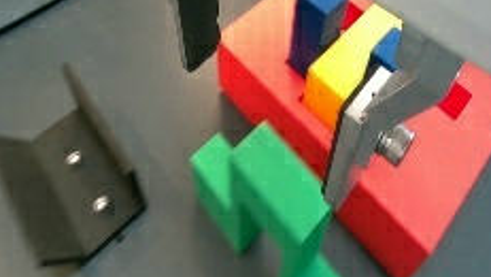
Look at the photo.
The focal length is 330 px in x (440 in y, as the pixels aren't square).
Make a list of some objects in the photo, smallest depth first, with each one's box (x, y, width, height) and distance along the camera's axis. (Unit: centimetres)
- green block: [232, 124, 100, 123], 19.4 cm
- blue block: [370, 28, 32, 44], 22.9 cm
- yellow block: [304, 4, 98, 126], 26.2 cm
- green block: [189, 134, 70, 120], 26.8 cm

